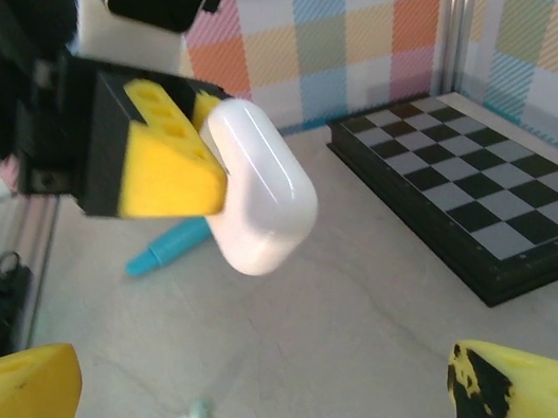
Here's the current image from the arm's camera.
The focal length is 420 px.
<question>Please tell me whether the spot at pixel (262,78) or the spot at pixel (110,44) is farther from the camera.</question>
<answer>The spot at pixel (262,78)</answer>
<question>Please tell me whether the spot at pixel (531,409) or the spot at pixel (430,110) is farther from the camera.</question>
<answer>The spot at pixel (430,110)</answer>
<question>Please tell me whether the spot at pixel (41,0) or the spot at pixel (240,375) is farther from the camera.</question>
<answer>The spot at pixel (240,375)</answer>
